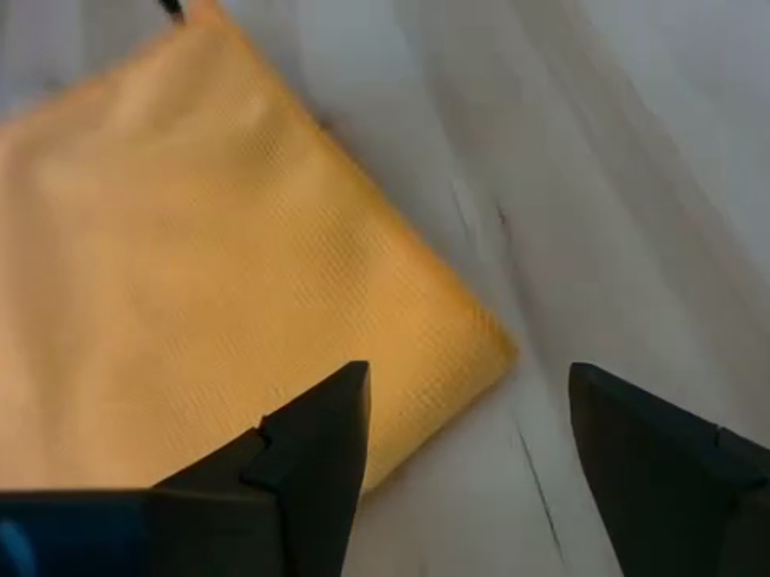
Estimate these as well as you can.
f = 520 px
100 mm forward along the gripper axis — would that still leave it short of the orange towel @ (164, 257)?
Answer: no
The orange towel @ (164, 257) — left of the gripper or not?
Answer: yes
